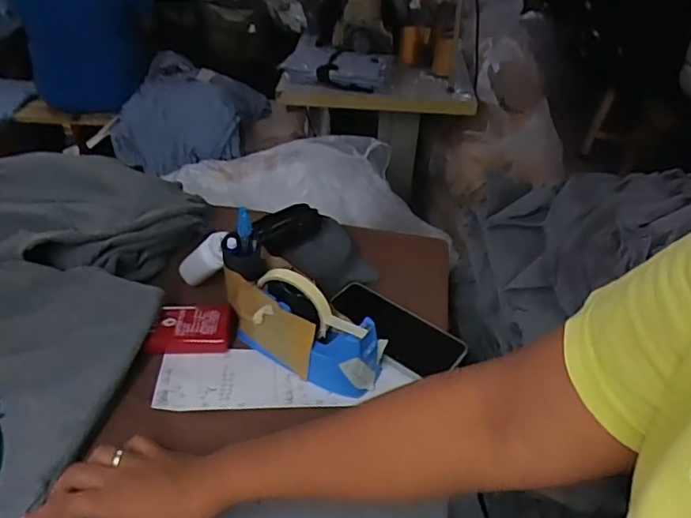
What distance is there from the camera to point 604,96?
8.094 feet

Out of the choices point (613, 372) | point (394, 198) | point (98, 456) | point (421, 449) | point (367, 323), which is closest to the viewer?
point (613, 372)

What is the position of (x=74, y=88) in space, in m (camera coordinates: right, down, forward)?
(-0.887, -0.560, 1.775)

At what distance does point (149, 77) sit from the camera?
178.6cm

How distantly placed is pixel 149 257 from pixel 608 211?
59.9 cm

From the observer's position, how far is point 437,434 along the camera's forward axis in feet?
1.141

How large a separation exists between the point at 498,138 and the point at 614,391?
3.896ft

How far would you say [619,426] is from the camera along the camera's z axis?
26.8cm

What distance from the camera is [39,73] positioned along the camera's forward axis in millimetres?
1786

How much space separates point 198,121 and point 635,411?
1.740 metres

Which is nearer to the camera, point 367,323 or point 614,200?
point 367,323

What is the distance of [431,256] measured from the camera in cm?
76.2

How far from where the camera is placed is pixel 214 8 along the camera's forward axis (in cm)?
198.5

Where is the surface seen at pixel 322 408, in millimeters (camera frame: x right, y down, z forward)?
(-24, 153, 553)

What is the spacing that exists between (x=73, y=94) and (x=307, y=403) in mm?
1667

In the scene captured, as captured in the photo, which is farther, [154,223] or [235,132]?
[235,132]

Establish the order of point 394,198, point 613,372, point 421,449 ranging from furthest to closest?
point 394,198, point 421,449, point 613,372

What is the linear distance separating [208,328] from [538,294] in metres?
0.397

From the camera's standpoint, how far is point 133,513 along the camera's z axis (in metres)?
0.403

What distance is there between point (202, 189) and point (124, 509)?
0.578 m

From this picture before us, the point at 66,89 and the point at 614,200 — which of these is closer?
the point at 614,200

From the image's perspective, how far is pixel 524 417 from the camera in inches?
12.36

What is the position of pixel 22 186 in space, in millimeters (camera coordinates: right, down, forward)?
(-440, -99, 739)
